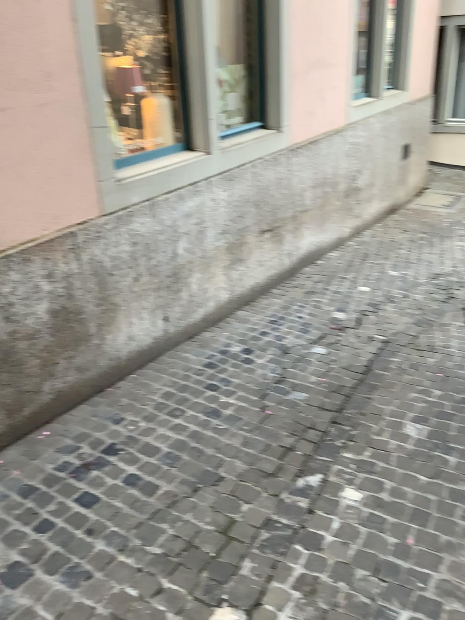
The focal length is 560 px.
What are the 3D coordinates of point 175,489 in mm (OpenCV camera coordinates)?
(-243, 768, 2410)

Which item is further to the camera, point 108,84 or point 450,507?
point 108,84

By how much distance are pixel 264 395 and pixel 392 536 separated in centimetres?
117

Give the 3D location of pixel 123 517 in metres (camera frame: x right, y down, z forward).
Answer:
(-0.43, 0.83, 2.24)

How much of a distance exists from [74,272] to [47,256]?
181 millimetres

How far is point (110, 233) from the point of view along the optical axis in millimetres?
2946

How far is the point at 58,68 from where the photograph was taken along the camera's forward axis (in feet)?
8.10

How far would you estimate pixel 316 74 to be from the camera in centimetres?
468

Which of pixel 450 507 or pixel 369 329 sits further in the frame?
pixel 369 329

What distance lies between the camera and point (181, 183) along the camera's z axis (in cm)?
339

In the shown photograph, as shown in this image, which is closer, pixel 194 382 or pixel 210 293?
pixel 194 382

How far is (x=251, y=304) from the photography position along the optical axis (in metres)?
4.36

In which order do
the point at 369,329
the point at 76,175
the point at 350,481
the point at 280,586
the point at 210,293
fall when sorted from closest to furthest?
the point at 280,586 → the point at 350,481 → the point at 76,175 → the point at 210,293 → the point at 369,329

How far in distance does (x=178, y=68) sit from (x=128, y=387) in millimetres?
2051

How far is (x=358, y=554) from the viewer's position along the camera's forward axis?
2082mm

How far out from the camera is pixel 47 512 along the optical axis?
2242 millimetres

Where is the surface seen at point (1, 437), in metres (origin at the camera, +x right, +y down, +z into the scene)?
(-1.07, 0.58, 2.57)

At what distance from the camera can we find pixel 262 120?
4483 mm

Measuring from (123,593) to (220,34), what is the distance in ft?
12.3

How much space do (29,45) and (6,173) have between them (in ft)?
1.80

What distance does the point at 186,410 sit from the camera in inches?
118

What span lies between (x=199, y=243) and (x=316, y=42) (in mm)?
2214

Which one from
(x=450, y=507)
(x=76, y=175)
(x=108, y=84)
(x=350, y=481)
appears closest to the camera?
(x=450, y=507)
